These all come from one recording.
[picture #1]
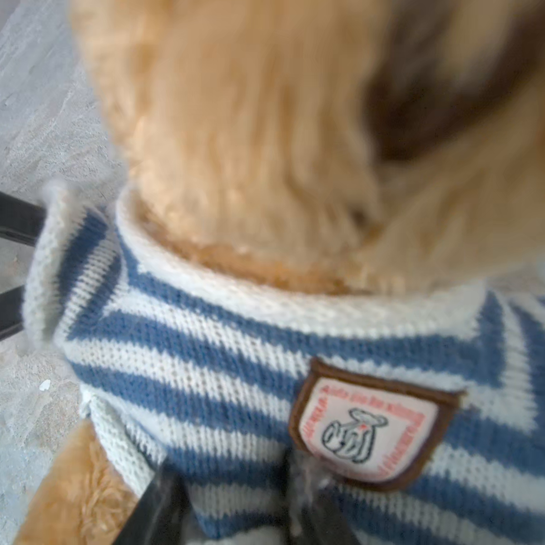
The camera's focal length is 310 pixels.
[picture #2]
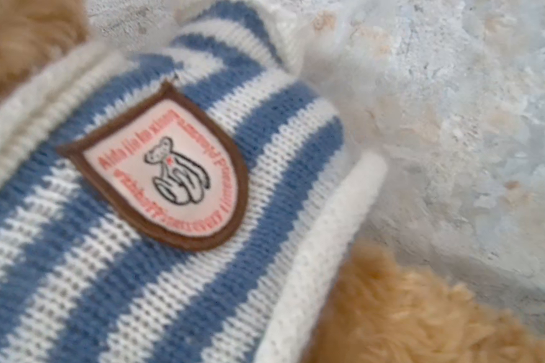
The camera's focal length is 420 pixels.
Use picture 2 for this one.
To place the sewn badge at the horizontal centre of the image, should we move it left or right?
right

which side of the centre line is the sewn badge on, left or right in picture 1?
right

